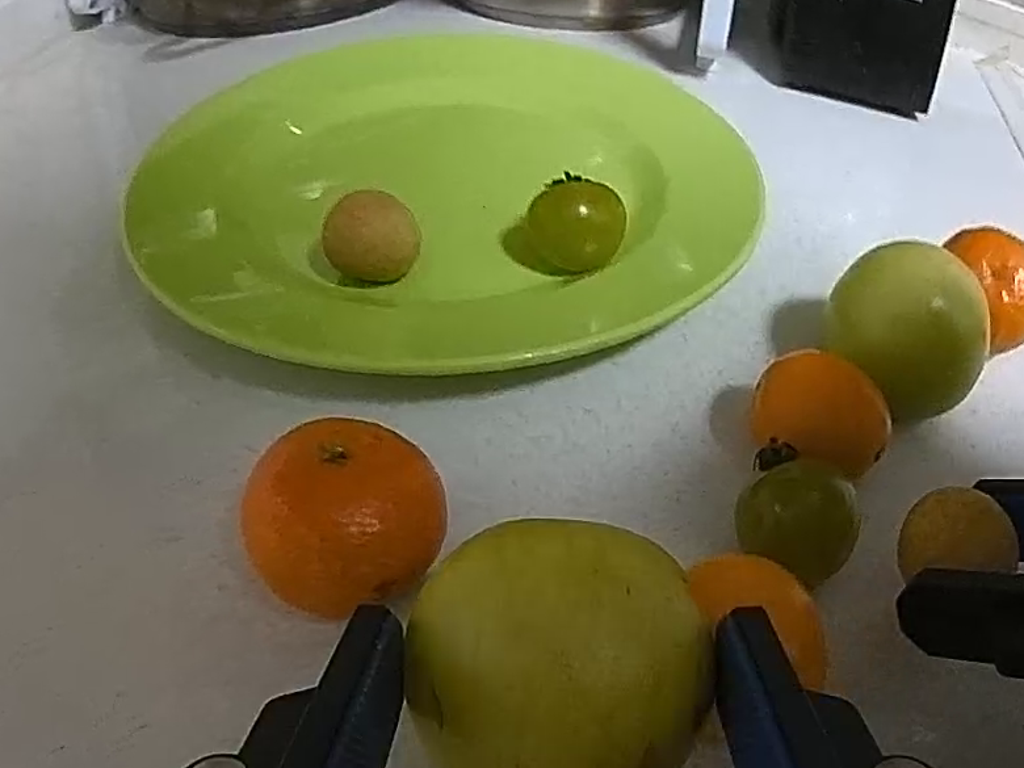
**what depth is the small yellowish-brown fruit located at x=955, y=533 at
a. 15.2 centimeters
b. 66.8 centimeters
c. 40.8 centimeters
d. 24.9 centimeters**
a. 15.2 centimeters

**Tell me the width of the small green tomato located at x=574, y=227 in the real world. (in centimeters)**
2.9 centimeters

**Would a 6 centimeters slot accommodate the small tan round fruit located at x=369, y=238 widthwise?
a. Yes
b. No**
a. Yes

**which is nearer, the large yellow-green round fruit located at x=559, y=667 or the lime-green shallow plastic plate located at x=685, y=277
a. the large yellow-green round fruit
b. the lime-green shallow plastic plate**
a. the large yellow-green round fruit

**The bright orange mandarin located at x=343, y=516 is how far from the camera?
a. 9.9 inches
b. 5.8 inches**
b. 5.8 inches

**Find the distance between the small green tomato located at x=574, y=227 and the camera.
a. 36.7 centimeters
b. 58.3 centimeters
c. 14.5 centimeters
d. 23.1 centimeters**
d. 23.1 centimeters

